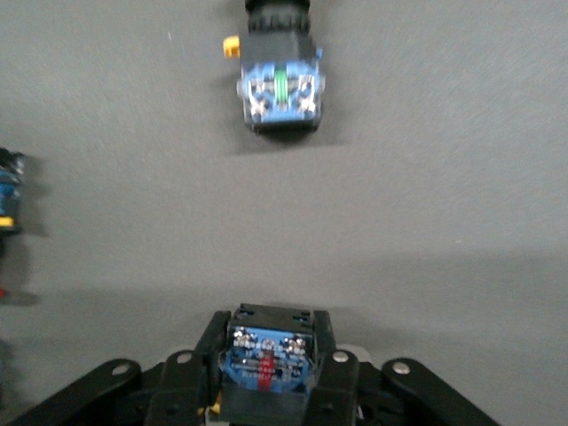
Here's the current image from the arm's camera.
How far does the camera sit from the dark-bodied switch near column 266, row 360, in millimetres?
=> It's roughly 134mm from the lens.
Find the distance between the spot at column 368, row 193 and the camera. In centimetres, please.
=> Maybe 17.1cm.
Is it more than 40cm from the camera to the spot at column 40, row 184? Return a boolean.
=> false
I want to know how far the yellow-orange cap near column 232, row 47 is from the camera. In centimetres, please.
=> Roughly 14.9cm from the viewpoint.
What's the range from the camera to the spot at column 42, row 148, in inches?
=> It's 6.9in away.
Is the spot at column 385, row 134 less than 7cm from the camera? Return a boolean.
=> false
